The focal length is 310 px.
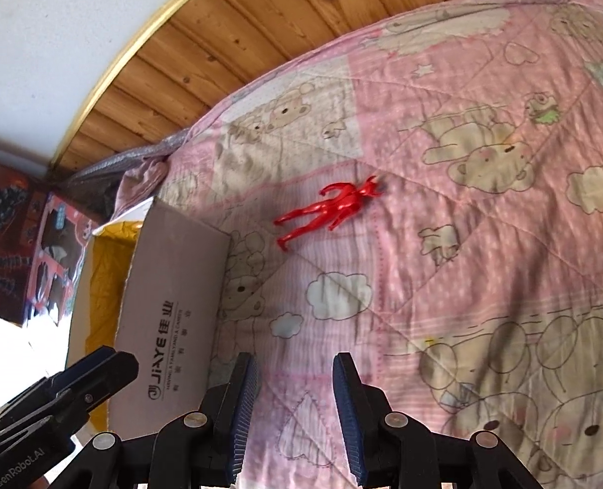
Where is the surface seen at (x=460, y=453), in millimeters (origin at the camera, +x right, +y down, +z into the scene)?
(41, 51, 56)

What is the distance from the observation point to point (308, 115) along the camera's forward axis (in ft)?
1.301

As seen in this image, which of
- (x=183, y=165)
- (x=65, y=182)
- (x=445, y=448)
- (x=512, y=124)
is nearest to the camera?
(x=445, y=448)

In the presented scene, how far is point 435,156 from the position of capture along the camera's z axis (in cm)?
26.7

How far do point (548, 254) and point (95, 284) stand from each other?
579 mm

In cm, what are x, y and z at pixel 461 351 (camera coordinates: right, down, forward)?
(11.9, 7.5, 19.4)

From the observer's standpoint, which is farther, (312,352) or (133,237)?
(133,237)

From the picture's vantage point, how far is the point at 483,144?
0.241 metres

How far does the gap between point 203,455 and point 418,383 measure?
19.1 centimetres

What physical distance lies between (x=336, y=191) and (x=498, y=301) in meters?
0.190

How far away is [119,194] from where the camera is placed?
58.5 centimetres

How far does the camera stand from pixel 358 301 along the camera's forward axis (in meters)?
0.259

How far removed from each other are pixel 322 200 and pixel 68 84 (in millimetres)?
577

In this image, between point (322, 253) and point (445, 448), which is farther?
point (322, 253)

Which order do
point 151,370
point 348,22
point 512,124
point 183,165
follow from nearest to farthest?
1. point 512,124
2. point 151,370
3. point 348,22
4. point 183,165

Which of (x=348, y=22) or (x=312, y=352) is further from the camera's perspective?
(x=348, y=22)

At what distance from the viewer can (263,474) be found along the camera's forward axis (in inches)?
9.38

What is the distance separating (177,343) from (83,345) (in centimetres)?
23.6

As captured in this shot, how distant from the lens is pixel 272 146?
1.357 ft

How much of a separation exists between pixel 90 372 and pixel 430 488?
167 mm

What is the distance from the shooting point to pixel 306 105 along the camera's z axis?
408 mm

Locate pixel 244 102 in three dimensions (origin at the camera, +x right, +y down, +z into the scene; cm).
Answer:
(-9.6, -25.0, 49.1)

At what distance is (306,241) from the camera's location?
1.042ft
